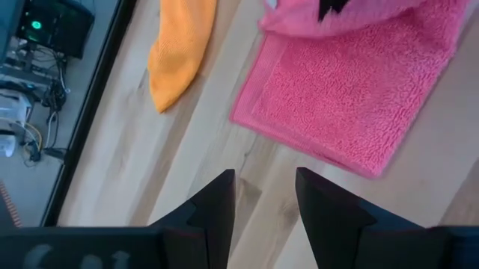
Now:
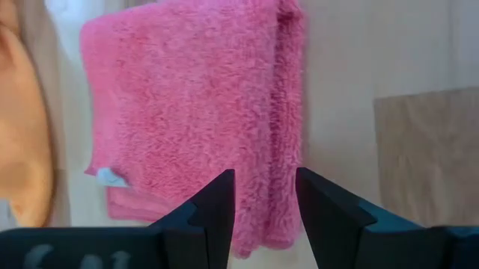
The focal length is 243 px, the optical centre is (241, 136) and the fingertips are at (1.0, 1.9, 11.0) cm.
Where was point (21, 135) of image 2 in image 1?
[193, 38]
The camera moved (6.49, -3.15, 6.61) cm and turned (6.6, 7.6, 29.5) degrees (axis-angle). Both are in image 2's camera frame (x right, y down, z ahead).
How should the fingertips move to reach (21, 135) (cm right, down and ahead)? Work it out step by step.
Match in image 1: (193, 38)
Lens distortion: small
Corrected for the turn = (193, 38) rotated by (-6.6, -7.6, -29.5) degrees = (126, 109)
Parallax in x = 126 - 21 = 105 px
Pixels from centre = 126 - 241 = -115 px
Depth = (focal length * move right - pixels from centre * move ahead) / parallax = (243 * 6.49 - (-115) * 6.61) / 105 = (1577.07 - (-760.15)) / 105 = 2337.22 / 105 = 22.3 cm
Right of the camera ~ -20.5 cm
Down from the camera ~ -0.1 cm
From the fingertips = (right, down, depth) - fingertips = (-20.5, -0.1, 22.3) - (1.0, 1.9, 11.0) = (-21.5, -2.0, 11.3) cm
Would closing now pinch that exact spot? no
